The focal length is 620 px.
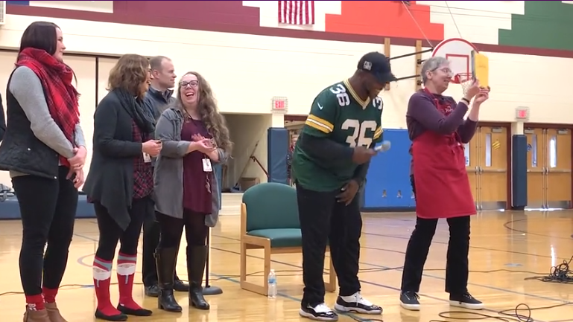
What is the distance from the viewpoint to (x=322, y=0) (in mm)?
12781

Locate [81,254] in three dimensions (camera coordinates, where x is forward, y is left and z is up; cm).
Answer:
(599, 197, -90)

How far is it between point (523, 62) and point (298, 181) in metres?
12.3

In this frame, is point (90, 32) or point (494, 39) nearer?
point (90, 32)

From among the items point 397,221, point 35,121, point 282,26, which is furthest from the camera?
point 282,26

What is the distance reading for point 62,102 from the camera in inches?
113

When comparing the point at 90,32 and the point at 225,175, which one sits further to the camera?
the point at 225,175

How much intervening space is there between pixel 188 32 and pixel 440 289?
8.95 m

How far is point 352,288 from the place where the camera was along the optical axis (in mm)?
3477

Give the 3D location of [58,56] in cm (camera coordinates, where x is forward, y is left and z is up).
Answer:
(291, 106, 49)

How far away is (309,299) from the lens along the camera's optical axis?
3.28 metres

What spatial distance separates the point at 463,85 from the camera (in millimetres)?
7012

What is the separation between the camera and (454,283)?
3.62m

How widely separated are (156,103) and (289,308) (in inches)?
62.9

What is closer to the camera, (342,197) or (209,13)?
(342,197)

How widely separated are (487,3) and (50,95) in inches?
496

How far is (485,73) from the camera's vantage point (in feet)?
19.9

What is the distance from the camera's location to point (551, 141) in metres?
15.0

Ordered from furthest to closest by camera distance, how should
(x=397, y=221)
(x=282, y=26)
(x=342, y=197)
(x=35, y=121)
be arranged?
(x=282, y=26) > (x=397, y=221) > (x=342, y=197) > (x=35, y=121)

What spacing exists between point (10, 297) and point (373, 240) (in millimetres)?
4677

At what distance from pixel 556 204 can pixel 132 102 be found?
1395cm

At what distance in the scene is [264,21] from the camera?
41.0 feet

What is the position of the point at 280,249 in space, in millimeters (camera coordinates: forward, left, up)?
(4066, 39, -579)
